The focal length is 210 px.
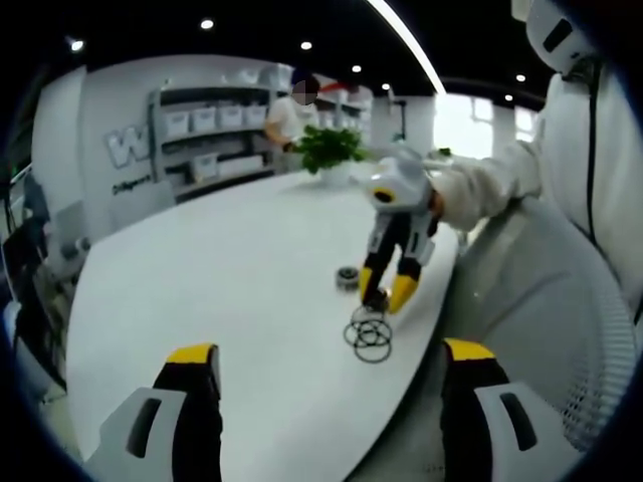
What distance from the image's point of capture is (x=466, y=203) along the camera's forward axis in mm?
265

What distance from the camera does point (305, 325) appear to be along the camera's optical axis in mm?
263

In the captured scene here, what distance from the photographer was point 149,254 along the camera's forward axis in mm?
444

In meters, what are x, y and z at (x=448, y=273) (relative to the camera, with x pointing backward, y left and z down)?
(-0.349, -0.227, 0.051)

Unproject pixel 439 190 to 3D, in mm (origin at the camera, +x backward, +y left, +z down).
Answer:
(-262, -158, -78)

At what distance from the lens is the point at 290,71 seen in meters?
2.300

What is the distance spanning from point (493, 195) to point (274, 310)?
388 mm

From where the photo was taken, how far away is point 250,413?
0.497 feet

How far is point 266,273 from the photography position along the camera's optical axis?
1.217 feet

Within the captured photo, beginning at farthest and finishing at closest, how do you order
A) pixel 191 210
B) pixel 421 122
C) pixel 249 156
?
pixel 421 122 > pixel 249 156 > pixel 191 210

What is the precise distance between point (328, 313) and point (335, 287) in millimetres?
59

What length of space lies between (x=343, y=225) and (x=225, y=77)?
243.3 centimetres

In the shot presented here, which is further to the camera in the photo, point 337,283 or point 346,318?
point 337,283

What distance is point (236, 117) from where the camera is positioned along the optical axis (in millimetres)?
1897

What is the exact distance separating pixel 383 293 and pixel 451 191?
0.178 m

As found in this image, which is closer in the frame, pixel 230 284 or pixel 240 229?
pixel 230 284

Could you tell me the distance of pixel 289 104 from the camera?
142.6 cm

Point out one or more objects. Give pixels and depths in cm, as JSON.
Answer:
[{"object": "green plant", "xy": [327, 150], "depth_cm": 88.0}]
